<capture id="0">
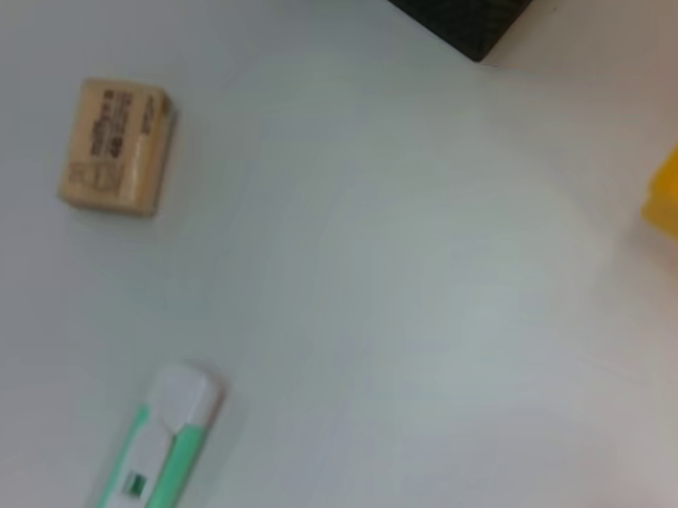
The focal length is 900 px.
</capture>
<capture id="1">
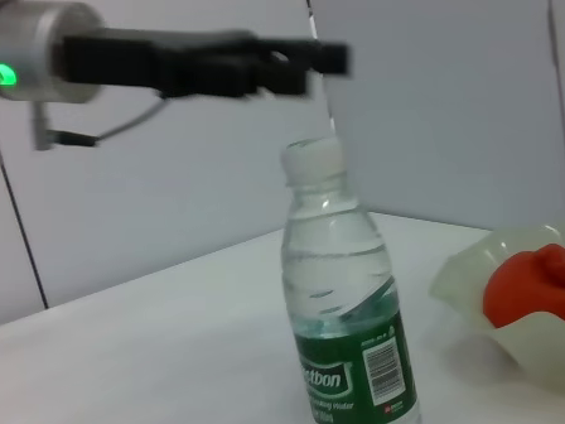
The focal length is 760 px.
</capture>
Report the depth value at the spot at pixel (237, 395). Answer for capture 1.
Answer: 53.8 cm
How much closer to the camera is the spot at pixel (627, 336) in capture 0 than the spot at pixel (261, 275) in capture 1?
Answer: 60.0 cm
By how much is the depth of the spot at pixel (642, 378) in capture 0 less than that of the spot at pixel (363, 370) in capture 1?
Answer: 17.5 cm
